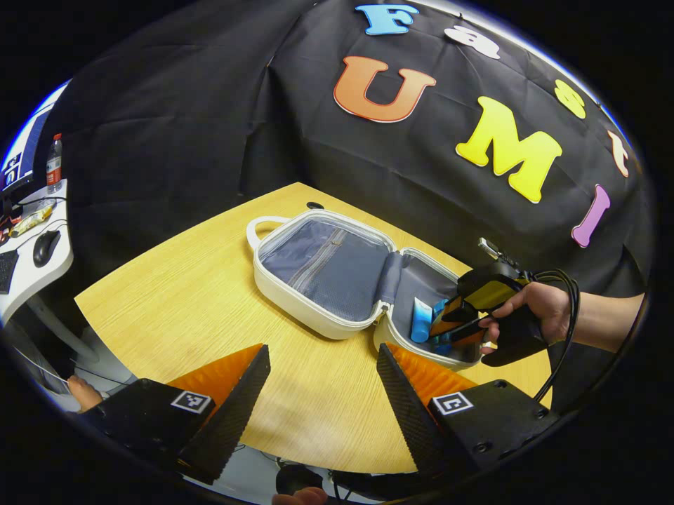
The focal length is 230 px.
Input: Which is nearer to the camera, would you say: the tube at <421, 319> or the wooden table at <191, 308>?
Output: The wooden table.
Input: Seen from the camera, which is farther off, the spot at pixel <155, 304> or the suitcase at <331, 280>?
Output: The suitcase at <331, 280>.
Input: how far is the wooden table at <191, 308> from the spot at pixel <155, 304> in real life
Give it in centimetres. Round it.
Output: 5 centimetres.
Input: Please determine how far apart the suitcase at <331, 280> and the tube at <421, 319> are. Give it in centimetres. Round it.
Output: 19 centimetres.
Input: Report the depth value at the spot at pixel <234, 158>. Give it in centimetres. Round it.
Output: 62 centimetres.
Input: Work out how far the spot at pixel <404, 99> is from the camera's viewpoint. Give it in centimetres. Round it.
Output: 48 centimetres.
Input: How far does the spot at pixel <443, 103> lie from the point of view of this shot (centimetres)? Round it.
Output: 45 centimetres.
